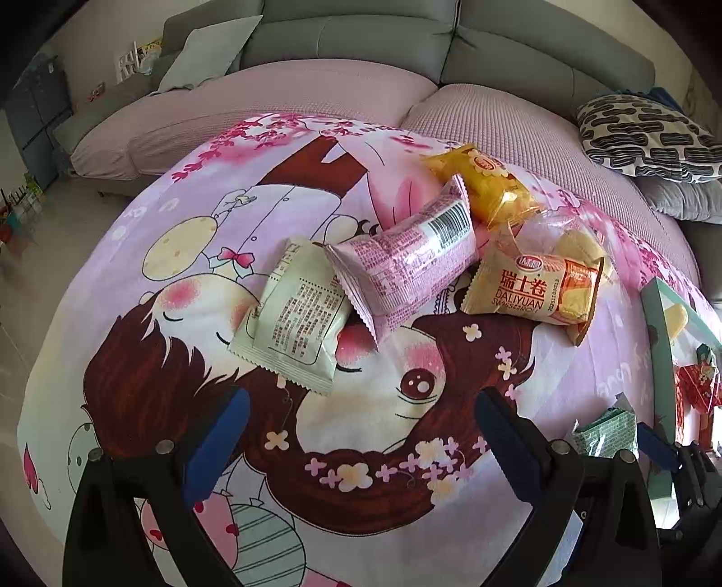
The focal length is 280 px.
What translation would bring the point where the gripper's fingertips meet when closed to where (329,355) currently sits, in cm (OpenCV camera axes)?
(-1.6, -1.1, 1.6)

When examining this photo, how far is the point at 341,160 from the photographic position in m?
0.235

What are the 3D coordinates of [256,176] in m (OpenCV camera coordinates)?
(-0.094, -0.122, 0.218)

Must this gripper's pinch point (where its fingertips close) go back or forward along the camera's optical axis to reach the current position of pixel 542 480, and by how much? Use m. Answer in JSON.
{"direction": "back", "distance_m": 0.076}

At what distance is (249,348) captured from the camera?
0.152 metres

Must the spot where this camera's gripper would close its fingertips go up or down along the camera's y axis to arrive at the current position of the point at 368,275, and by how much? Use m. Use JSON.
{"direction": "up", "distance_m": 0.052}

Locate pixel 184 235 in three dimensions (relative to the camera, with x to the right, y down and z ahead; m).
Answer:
(-0.137, -0.059, 0.180)

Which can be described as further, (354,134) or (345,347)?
(354,134)

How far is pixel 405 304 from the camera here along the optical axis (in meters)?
0.144

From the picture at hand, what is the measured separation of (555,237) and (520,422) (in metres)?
0.161

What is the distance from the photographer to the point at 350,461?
4.98 inches

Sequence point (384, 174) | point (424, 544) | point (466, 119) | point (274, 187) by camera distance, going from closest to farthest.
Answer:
point (424, 544) → point (274, 187) → point (384, 174) → point (466, 119)

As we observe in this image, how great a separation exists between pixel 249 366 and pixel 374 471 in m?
0.090

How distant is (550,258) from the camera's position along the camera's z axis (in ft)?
0.455

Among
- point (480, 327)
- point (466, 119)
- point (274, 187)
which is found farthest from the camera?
point (466, 119)

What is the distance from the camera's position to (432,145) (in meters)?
0.281

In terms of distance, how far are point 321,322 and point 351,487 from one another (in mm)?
89

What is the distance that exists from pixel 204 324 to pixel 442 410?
5.90 inches

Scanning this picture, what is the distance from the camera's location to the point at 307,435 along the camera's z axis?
5.25 inches

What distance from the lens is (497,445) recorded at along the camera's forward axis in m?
0.085

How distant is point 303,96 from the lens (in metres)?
0.402

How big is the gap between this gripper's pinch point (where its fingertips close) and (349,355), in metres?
0.029

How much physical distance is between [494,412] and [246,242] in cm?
17.7

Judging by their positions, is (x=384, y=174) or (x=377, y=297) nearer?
(x=377, y=297)

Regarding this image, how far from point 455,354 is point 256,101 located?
57.0cm

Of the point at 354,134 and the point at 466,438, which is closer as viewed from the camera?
the point at 466,438

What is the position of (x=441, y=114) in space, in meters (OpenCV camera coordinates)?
(0.138, -0.332, 0.367)
